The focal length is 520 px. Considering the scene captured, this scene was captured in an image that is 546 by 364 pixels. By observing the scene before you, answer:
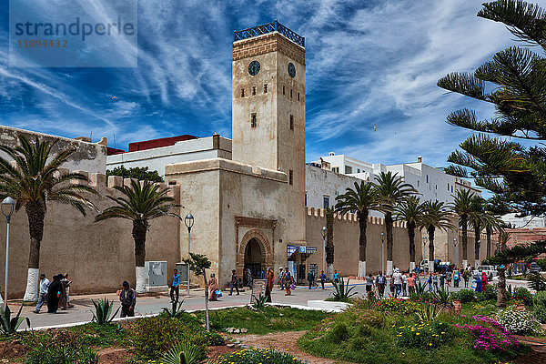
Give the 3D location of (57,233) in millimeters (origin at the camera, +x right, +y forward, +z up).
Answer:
(-10404, 25078, -2485)

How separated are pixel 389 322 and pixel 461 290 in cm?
1133

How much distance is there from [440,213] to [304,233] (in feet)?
62.5

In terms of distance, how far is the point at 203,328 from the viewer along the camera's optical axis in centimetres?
1363

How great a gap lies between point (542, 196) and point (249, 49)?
28594mm

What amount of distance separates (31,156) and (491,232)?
2533 inches

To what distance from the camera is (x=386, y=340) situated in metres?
12.0

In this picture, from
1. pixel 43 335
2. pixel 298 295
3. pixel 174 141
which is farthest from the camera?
pixel 174 141

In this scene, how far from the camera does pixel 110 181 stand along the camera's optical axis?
27.7 metres

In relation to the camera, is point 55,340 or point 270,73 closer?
point 55,340

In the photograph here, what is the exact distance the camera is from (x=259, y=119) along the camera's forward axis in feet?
120

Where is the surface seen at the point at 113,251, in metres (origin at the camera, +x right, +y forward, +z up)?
(-8.49, 27.58, -3.70)

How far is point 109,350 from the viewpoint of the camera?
1159 cm

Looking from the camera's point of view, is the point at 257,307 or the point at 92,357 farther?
the point at 257,307

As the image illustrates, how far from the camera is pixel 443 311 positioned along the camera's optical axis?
14594 millimetres

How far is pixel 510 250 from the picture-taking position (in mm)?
12016

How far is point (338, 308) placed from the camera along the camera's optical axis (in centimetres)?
1873

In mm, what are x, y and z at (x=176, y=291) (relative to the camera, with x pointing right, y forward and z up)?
(-4071, 22000, -4650)

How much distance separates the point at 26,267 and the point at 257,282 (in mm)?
10923

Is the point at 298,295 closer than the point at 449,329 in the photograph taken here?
No

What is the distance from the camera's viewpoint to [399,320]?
1339cm

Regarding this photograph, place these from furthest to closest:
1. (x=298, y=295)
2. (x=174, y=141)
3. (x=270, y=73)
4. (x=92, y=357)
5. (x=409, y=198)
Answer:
(x=174, y=141)
(x=409, y=198)
(x=270, y=73)
(x=298, y=295)
(x=92, y=357)

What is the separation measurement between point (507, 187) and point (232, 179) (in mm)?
21410
